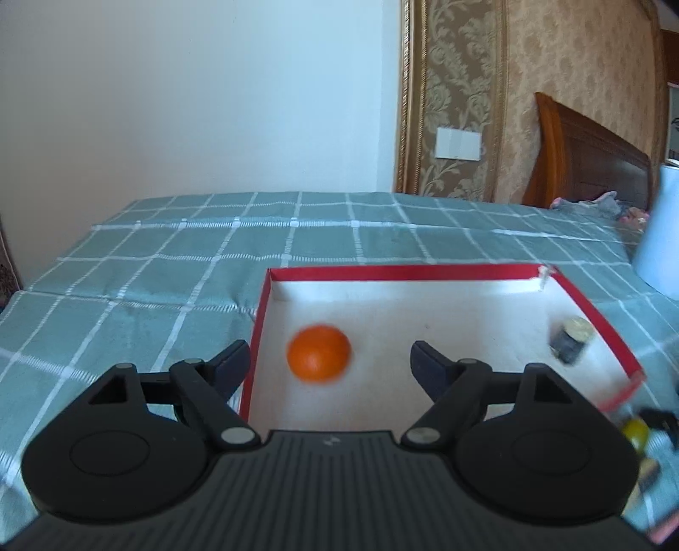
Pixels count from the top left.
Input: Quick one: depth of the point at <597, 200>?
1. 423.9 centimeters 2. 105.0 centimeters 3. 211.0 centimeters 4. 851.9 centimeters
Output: 2
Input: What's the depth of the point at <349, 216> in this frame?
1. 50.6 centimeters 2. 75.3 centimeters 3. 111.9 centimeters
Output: 1
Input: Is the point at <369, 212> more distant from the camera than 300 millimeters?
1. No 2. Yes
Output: 2
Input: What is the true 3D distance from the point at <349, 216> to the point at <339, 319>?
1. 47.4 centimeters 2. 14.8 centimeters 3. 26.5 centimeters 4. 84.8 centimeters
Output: 3
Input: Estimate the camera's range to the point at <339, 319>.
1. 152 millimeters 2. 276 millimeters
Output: 2
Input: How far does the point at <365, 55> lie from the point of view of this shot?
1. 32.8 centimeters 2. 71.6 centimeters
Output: 2
